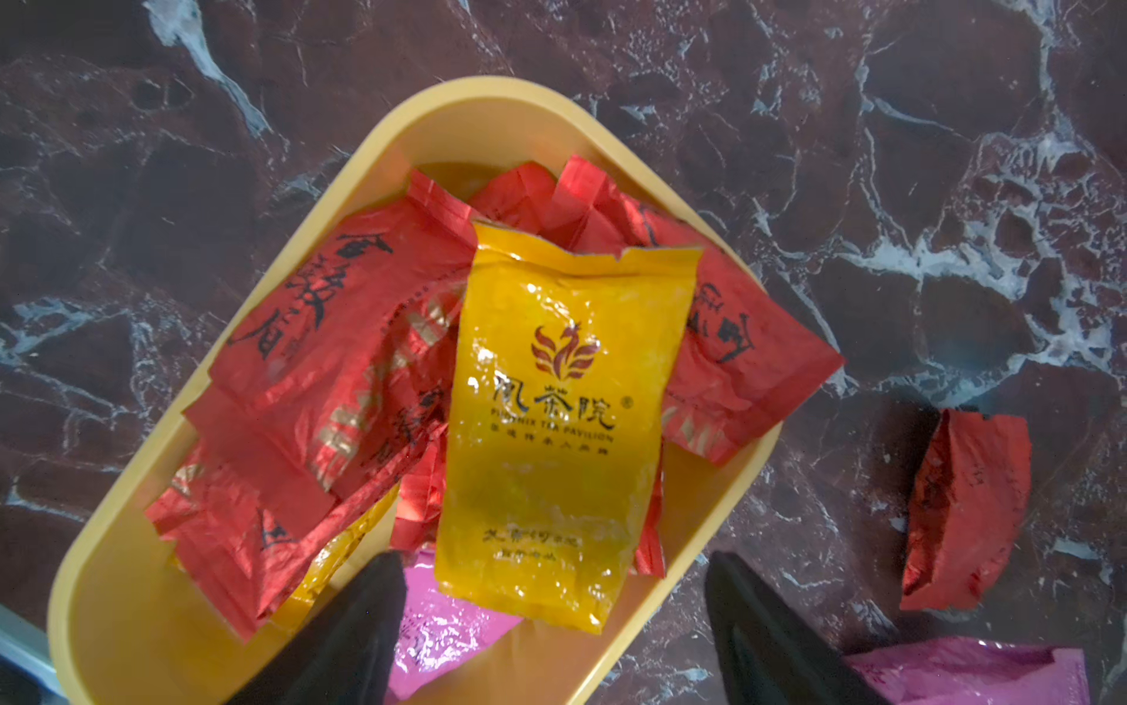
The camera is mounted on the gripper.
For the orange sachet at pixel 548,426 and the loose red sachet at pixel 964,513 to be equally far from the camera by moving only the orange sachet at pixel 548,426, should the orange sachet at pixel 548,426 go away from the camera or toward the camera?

away from the camera

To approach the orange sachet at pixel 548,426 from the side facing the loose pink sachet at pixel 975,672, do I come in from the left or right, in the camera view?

right

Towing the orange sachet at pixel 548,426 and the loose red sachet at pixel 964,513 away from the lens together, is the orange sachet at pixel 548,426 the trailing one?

yes

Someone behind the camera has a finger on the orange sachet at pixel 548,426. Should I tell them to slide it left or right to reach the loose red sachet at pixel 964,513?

right

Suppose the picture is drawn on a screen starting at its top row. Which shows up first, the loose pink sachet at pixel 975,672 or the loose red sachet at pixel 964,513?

the loose red sachet

